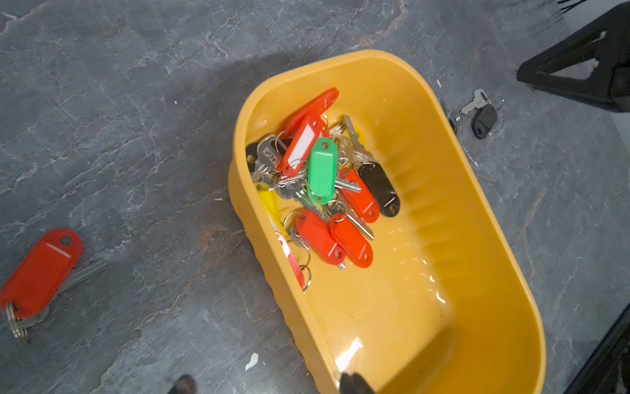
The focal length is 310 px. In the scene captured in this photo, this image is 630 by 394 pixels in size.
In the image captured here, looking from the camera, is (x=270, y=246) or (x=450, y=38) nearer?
(x=270, y=246)

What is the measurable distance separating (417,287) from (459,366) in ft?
0.208

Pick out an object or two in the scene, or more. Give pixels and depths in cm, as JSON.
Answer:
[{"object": "mustard-yellow storage box", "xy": [451, 268], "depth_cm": 27.3}, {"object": "red-tagged key", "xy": [41, 273], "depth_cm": 14.6}]

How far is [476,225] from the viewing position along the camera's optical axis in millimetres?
248

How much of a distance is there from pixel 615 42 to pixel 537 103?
0.562 feet

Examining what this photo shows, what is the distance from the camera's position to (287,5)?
0.934 ft

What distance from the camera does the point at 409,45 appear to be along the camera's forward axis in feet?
1.166

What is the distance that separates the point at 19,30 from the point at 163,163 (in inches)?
4.51

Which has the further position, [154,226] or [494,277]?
[494,277]

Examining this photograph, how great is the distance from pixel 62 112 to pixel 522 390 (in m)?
0.345

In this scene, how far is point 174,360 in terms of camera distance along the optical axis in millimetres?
172

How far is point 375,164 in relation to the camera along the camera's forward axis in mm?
276

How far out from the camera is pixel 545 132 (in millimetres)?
446

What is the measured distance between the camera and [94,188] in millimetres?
172

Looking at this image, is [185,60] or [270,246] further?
[185,60]

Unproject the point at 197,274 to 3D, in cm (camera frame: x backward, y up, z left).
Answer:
(-19.1, -4.8, 7.8)

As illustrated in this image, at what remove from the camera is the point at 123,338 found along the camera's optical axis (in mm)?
162

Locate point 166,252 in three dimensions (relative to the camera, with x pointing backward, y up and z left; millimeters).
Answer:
(-185, -34, 96)
